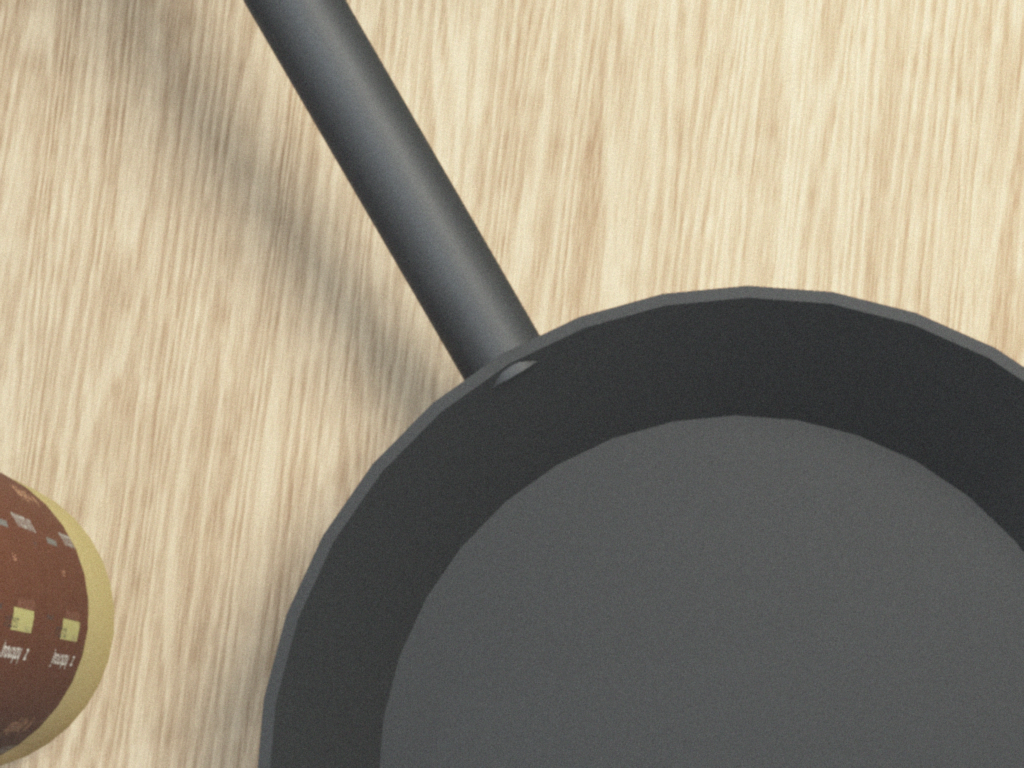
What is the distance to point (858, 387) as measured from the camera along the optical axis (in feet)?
2.065

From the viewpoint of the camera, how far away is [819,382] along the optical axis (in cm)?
63.1

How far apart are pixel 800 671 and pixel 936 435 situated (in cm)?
7.0

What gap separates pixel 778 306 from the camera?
0.609 meters

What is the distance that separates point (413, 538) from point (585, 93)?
0.426 ft

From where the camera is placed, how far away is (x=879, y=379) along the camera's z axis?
0.625 m

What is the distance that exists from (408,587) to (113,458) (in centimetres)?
8.6

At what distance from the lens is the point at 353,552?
60.7 cm

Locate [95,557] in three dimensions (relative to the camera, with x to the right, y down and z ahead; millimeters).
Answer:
(-106, 44, 633)

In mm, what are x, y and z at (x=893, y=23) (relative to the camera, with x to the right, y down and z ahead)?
(102, -96, 663)

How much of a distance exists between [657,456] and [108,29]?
0.185 m

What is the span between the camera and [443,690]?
635mm

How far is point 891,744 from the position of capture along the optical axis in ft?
2.078

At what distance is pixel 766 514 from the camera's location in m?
0.641

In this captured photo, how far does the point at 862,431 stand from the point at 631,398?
6.2 cm

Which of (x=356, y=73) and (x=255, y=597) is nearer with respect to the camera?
(x=356, y=73)

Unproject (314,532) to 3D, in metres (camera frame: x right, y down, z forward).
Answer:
(-0.051, 0.039, 0.645)

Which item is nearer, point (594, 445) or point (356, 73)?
point (356, 73)

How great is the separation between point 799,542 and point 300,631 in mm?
133

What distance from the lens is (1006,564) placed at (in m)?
0.640

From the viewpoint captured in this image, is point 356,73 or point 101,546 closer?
point 356,73
